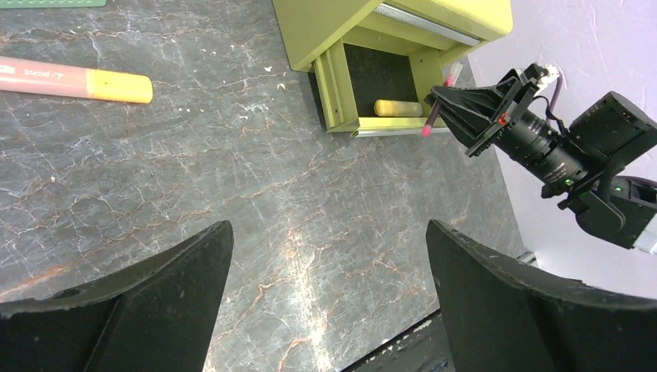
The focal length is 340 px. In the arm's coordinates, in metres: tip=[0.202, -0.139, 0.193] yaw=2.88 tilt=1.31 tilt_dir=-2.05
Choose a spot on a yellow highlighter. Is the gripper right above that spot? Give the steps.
Yellow highlighter: at (28, 77)
Going straight down, the gripper lands at: (190, 266)
Gap right in the image: about -0.134 m
Gap up in the image: about 0.119 m
Image right, in the arm's axes = (cos(yaw), sin(yaw)) = (cos(2.88), sin(2.88)) = (-0.966, 0.259)
Image up, in the arm's axes = (-sin(yaw), cos(yaw)) = (-0.259, -0.966)
Move = gap right * image right + gap up * image up = -0.134 * (-0.966, 0.259) + 0.119 * (-0.259, -0.966) = (0.099, -0.150) m
Goal = tip + move = (0.202, -0.139) + (0.099, -0.150) = (0.301, -0.289) m
Distance to move = sqrt(0.099^2 + (-0.150)^2) = 0.180 m
Lined up (within 0.02 m)? 0.180 >= 0.02, so no
